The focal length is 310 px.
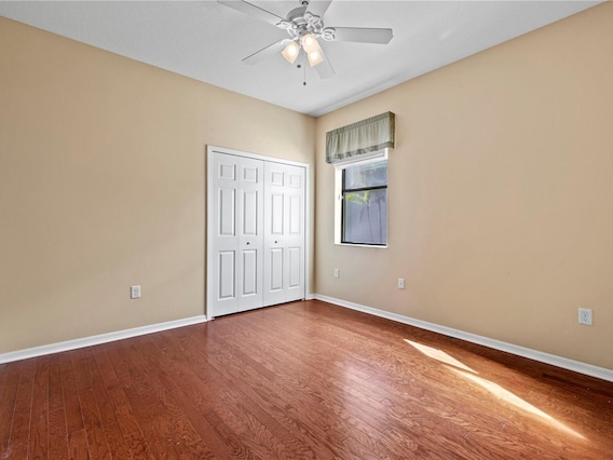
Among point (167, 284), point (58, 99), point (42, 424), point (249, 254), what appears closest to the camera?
point (42, 424)

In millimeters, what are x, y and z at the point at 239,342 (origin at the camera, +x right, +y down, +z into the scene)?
(-634, 1066, 2982)

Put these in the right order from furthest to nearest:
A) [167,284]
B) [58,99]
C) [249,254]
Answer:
[249,254] → [167,284] → [58,99]

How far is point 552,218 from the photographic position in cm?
250

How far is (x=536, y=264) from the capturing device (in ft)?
8.49

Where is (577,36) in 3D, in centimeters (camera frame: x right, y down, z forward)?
(210, -149, 237)

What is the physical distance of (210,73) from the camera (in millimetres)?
3453

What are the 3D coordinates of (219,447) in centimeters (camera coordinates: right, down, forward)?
(-44, 109, 159)

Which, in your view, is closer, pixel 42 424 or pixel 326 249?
pixel 42 424

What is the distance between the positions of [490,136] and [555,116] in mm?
491

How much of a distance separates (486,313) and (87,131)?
4064 millimetres

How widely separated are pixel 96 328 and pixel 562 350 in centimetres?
403

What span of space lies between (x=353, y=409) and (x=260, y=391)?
2.07 ft

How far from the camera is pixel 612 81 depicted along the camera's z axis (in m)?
2.22

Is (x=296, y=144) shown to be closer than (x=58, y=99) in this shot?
No

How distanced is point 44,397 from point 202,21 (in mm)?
2939

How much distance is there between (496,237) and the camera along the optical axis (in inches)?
111

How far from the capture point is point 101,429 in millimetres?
1747

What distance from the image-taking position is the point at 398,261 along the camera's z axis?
143 inches

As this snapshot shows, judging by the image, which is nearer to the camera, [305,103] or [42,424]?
[42,424]

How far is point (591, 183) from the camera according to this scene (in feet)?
7.57

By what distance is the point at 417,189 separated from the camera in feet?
11.3

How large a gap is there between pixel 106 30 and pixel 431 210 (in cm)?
344
